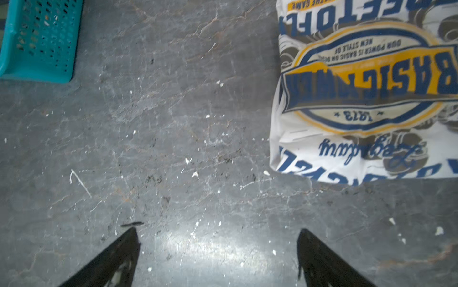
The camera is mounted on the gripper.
**Which horizontal and vertical shift centers the end effector on the teal plastic basket near (42, 28), in centimetres?**
28.0 left, then 12.5 up

**distance from camera to the teal plastic basket near (42, 28), in centimetres? Leave out the unit.**
25.5

